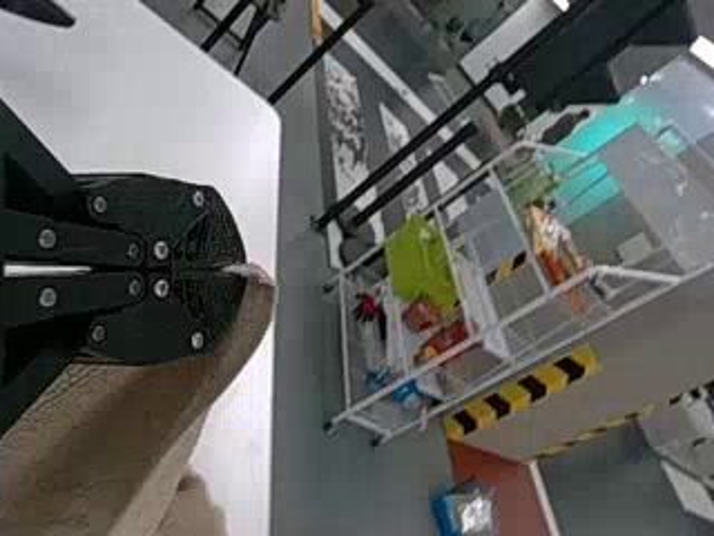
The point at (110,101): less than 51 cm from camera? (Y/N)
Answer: N
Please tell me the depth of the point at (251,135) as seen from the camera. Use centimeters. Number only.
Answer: 85.3
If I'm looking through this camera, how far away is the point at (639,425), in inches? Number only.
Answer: 213.3
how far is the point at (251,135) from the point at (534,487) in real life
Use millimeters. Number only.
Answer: 2628
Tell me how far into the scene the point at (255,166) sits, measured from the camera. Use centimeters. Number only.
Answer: 80.7
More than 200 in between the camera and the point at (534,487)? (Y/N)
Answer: N
